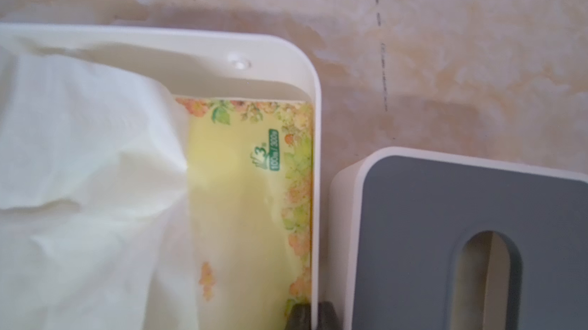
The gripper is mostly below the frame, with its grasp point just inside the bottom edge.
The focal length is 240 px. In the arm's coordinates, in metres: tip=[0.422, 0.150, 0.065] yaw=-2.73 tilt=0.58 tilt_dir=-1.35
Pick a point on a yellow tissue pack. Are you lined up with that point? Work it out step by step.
Yellow tissue pack: at (250, 143)
Where the gripper would land: (310, 322)
Offset right in the image ≈ -0.025 m
Offset up in the image ≈ 0.065 m
Image right, in the arm's axes = (cos(yaw), sin(yaw)) = (cos(-2.73), sin(-2.73)) = (-0.916, -0.400)
Image up, in the arm's axes = (-sin(yaw), cos(yaw)) = (0.400, -0.916)
Move = offset right * image right + offset up * image up = -0.025 * (-0.916, -0.400) + 0.065 * (0.400, -0.916) = (0.049, -0.050) m
Target = tip + move = (0.422, 0.150) + (0.049, -0.050) = (0.471, 0.100) m
Distance to move = sqrt(0.049^2 + (-0.050)^2) = 0.070 m
Lined up (within 0.02 m)? 0.070 >= 0.02, so no
